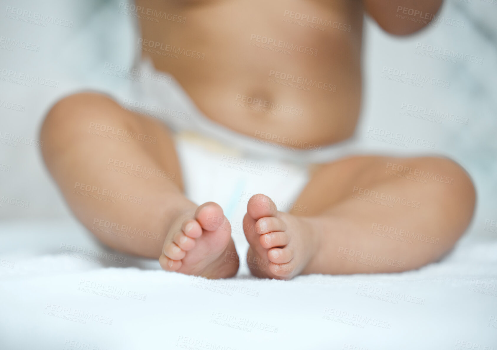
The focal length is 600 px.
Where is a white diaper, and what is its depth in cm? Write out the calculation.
Location: (236, 181)
Edge pixels: (179, 157), (306, 209)
Apparent span = √((306 − 179)² + (209 − 157)²) = 137 px
Real span ≈ 10.5 cm
Depth = focal length × real span / apparent span = 600 × 10.5 / 137 = 46.0 cm
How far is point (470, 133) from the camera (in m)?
0.593
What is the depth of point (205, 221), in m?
0.313
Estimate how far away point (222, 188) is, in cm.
45.4
